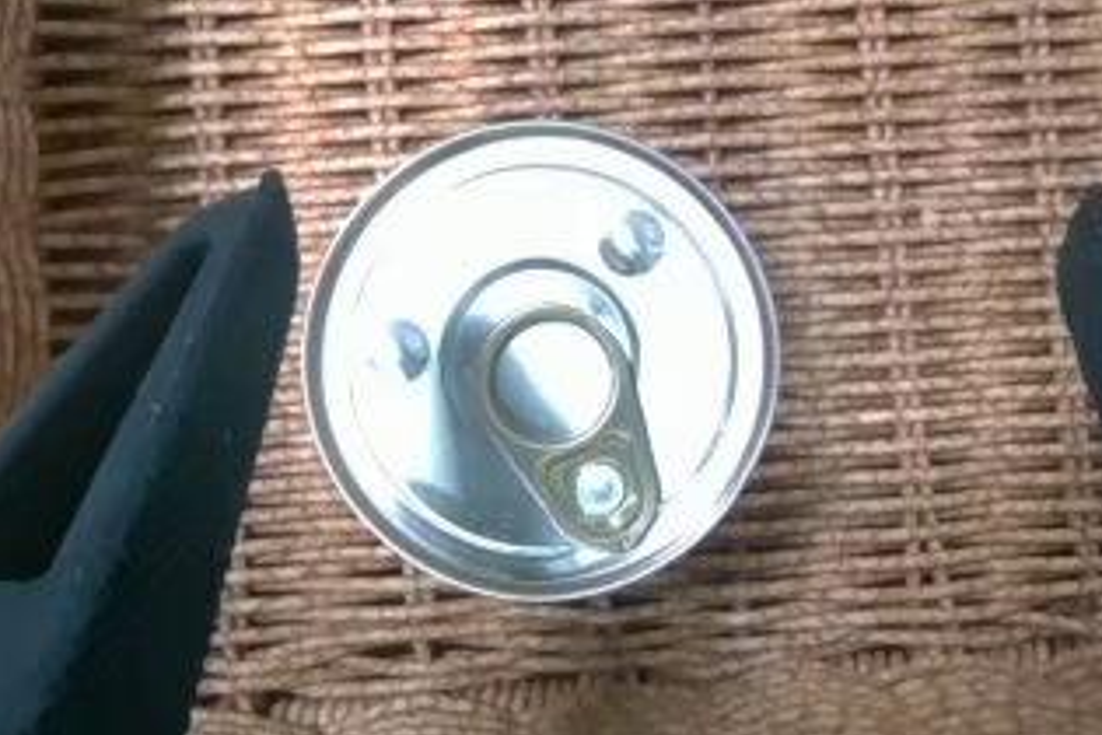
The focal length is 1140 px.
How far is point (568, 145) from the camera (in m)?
0.157
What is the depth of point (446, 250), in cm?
15.5
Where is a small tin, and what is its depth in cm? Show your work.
Pixel: (540, 323)
Endpoints: (373, 193), (709, 529)
Span in pixels = sqrt((709 - 373)^2 + (529 - 193)^2) = 475 px
Real span ≈ 6.4 cm
Depth = focal length * real span / span in pixels = 1140 * 6.4 / 475 = 15.4 cm
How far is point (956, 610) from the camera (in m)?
0.197
